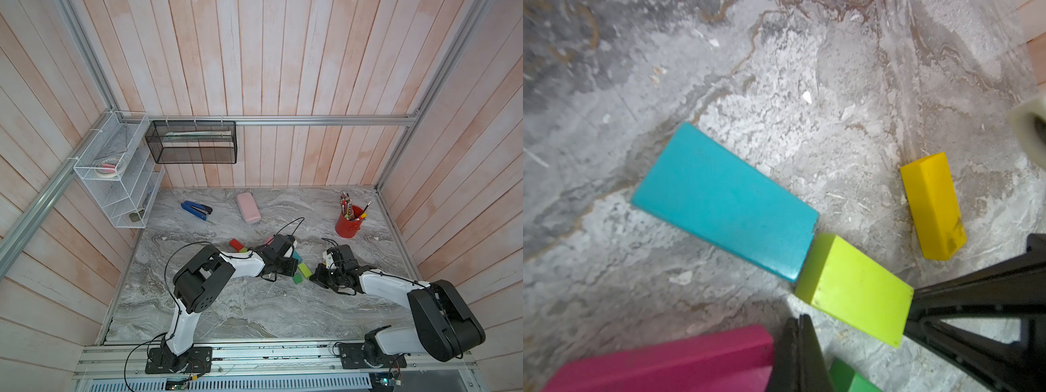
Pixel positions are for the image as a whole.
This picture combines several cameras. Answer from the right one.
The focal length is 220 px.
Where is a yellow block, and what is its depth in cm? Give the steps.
Position in the image: (932, 208)
Opposite edges: (921, 158), (947, 259)
Span in the image = √((947 - 921)² + (259 - 158)²) = 104 px
Actual span ≈ 6.0 cm
Distance = focal length · actual span / span in the image = 220 · 6.0 / 104 = 12.7 cm
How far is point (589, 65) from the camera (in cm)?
7.0
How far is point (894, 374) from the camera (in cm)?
12.7
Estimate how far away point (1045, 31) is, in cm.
32.1
